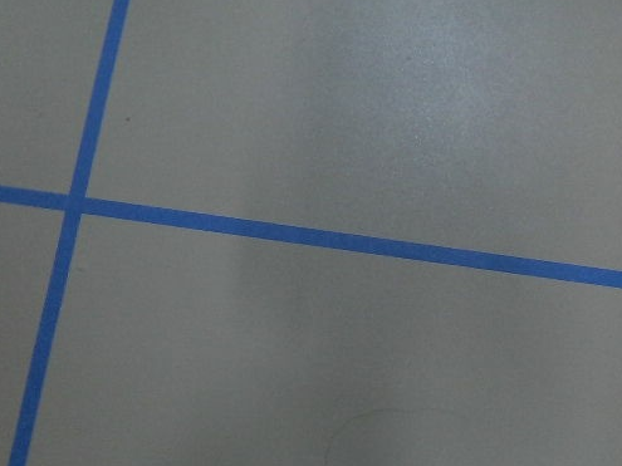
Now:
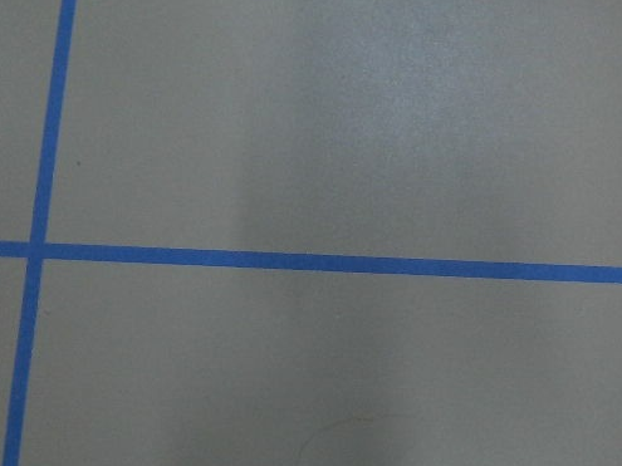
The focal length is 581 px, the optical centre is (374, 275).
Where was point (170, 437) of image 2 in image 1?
[195, 410]
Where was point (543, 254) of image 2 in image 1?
[597, 258]
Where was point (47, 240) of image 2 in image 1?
[87, 195]
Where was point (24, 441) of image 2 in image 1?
[43, 400]
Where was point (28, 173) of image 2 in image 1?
[74, 125]
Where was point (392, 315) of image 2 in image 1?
[437, 306]
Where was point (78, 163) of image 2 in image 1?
[127, 120]
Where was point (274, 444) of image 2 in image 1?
[303, 427]
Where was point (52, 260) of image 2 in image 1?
[89, 215]
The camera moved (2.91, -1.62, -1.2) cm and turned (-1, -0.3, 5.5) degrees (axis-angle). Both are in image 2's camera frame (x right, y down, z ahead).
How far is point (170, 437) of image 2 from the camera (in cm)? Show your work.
Match in image 1: (195, 410)
Lens distortion: small
Without the rotation = (195, 410) rotated by (1, 0.3, -5.5) degrees = (212, 415)
Shift in x = 212 - 170 = 42 px
Pixels from centre = 212 - 374 = -162 px
Depth = (focal length * move right - pixels from centre * move ahead) / shift = (581 * 2.91 - (-162) * (-1.2)) / 42 = (1690.71 - 194.4) / 42 = 1496.31 / 42 = 35.6 cm
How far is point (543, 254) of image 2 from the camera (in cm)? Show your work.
Match in image 1: (597, 258)
Lens distortion: small
Without the rotation = (597, 258) rotated by (1, 0.3, -5.5) degrees = (598, 226)
Shift in x = 598 - 543 = 55 px
Pixels from centre = 598 - 374 = 224 px
Depth = (focal length * move right - pixels from centre * move ahead) / shift = (581 * 2.91 - 224 * (-1.2)) / 55 = (1690.71 - (-268.8)) / 55 = 1959.51 / 55 = 35.6 cm
